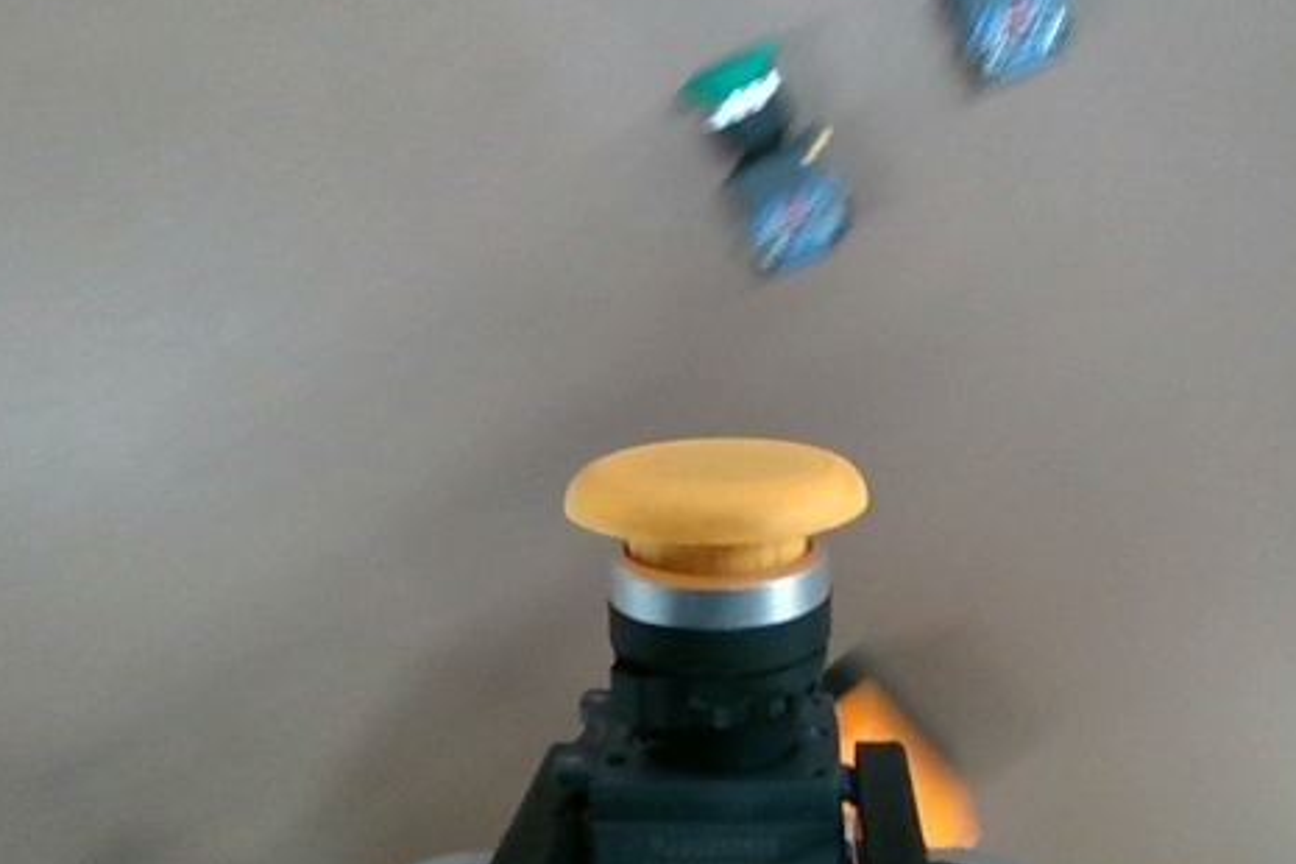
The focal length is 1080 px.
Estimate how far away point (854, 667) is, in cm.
50.0
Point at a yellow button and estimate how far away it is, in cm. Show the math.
Location: (698, 505)
Endpoints: (567, 508), (862, 508)
Apparent span = 862 - 567 = 295 px
True span ≈ 4.2 cm
Depth = focal length × true span / apparent span = 1080 × 4.2 / 295 = 15.4 cm
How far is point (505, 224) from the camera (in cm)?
43.3
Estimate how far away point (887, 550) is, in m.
0.482
